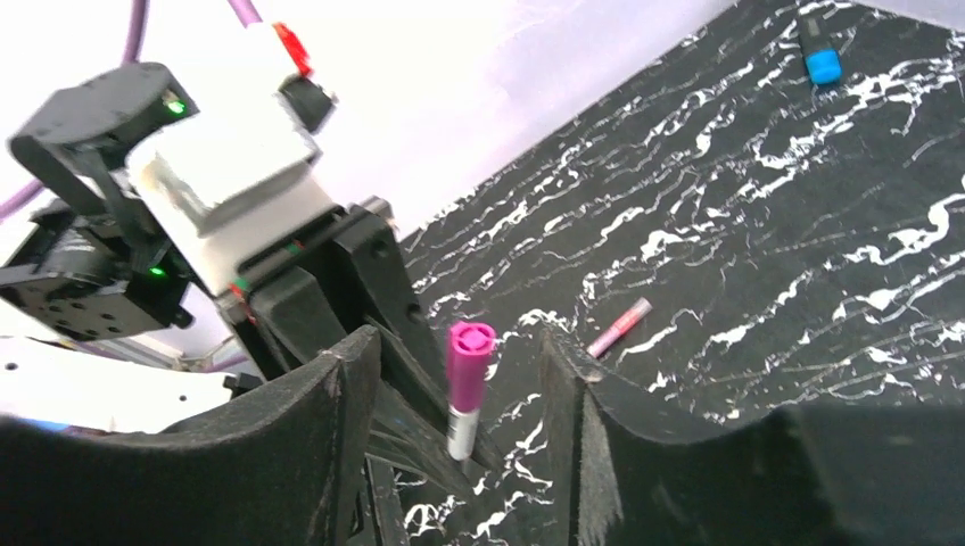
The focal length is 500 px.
Width-wise, the magenta cap comes in at 1.3 cm.
Between the pink pen at x=641, y=307 and the magenta cap, the more distant from the lens is the pink pen.
The direct distance between the magenta cap at x=470, y=334 and the pink pen at x=641, y=307 works out to 35.8 cm.
